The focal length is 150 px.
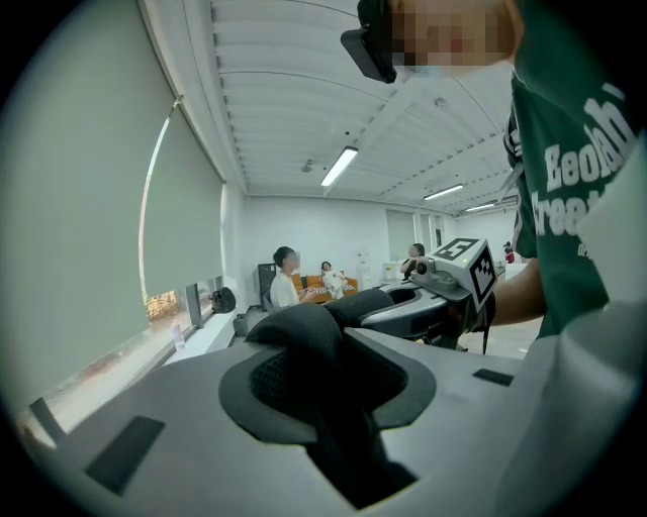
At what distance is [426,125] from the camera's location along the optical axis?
5.775 feet

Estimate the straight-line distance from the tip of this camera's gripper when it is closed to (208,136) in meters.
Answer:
2.536

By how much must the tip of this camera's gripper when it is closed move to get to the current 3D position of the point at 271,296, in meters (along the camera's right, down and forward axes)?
(-0.545, 0.383, 1.370)

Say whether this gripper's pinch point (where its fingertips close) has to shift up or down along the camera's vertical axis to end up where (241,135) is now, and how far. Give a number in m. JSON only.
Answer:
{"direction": "up", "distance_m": 1.963}

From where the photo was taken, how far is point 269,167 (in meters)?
3.000

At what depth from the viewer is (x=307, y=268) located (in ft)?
14.010

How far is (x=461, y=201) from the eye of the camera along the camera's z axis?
15.292 feet

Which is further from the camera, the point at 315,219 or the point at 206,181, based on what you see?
the point at 315,219

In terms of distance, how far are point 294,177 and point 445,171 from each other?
3.897 meters

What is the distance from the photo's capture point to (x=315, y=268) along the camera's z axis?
433.9 centimetres

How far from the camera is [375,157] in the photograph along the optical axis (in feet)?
9.341

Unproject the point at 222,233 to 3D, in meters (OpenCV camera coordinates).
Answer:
(-1.948, -0.386, 2.614)

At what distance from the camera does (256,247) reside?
3.895 metres

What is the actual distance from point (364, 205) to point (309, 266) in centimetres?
278.5

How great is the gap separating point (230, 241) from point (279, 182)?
210.4cm

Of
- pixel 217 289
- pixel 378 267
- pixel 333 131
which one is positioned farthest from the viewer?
pixel 378 267

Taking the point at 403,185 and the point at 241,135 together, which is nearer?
the point at 241,135

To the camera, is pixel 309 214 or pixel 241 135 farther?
pixel 309 214

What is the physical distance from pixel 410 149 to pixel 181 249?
4.047m

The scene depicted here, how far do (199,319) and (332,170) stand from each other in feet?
10.267

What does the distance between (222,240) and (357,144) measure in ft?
10.092

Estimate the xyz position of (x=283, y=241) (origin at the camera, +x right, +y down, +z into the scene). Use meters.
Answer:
(-1.121, -0.331, 4.130)

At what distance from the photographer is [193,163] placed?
1.372 m

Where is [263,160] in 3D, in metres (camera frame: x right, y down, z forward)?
(-1.239, -1.919, 2.708)

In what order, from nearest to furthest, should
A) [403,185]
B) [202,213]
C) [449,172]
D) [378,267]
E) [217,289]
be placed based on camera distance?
1. [202,213]
2. [217,289]
3. [449,172]
4. [403,185]
5. [378,267]

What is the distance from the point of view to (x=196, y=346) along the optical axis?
3.666 ft

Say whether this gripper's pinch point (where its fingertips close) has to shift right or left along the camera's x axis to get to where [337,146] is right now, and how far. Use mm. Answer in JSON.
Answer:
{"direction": "right", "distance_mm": 237}
